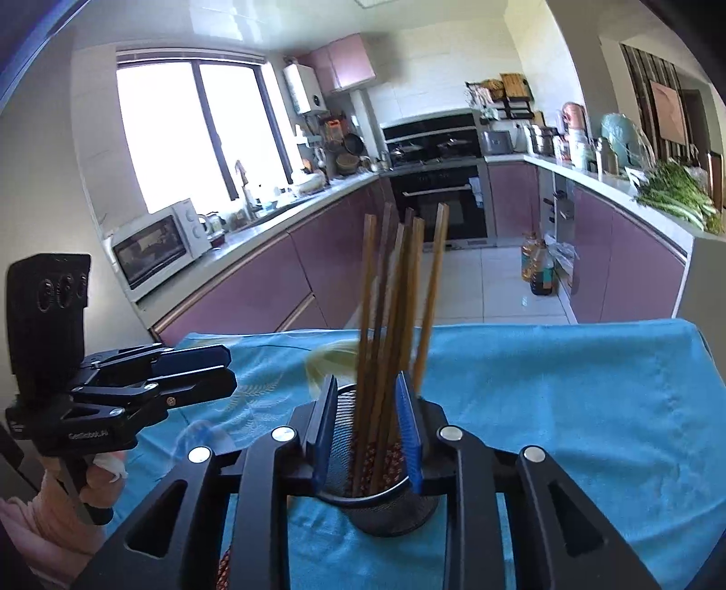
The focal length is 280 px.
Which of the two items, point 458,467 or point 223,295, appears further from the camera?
point 223,295

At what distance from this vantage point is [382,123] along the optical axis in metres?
2.301

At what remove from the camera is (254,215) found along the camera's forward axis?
155.1 cm

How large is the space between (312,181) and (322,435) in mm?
2195

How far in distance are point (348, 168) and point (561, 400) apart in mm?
2756

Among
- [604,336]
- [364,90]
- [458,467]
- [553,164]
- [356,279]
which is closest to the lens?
[458,467]

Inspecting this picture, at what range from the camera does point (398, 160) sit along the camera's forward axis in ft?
7.180

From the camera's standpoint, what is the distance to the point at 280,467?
0.065 meters

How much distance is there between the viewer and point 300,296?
4.044ft

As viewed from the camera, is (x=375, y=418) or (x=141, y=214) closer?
(x=375, y=418)

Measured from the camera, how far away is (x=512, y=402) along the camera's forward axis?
0.230m

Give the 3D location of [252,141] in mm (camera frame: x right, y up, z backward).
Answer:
(-885, 1362, -1771)

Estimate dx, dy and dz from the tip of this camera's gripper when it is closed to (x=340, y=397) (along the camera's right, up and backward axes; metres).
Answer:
(-0.017, -0.021, -0.057)

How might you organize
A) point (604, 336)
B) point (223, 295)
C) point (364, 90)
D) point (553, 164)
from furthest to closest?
point (364, 90), point (553, 164), point (223, 295), point (604, 336)

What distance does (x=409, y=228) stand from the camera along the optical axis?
167 millimetres

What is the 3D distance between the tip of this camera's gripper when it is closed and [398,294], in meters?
0.064

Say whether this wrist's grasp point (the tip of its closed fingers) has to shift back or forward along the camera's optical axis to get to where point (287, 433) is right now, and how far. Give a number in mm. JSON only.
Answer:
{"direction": "back", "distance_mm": 53}

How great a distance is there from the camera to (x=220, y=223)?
1364mm

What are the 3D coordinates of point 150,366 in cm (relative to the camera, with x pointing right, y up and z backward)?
(-15.0, -3.6, -15.0)

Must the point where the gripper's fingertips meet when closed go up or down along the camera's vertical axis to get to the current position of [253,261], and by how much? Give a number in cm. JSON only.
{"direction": "up", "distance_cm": 23.0}

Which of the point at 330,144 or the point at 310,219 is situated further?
the point at 330,144

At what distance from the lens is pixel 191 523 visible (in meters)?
0.039

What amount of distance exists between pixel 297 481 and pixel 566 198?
169.5cm

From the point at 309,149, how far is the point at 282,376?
2.341 meters

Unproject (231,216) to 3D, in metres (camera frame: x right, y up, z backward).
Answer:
(-0.769, 0.563, -1.404)

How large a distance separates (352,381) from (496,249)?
222.3 centimetres

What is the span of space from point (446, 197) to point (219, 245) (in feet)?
5.834
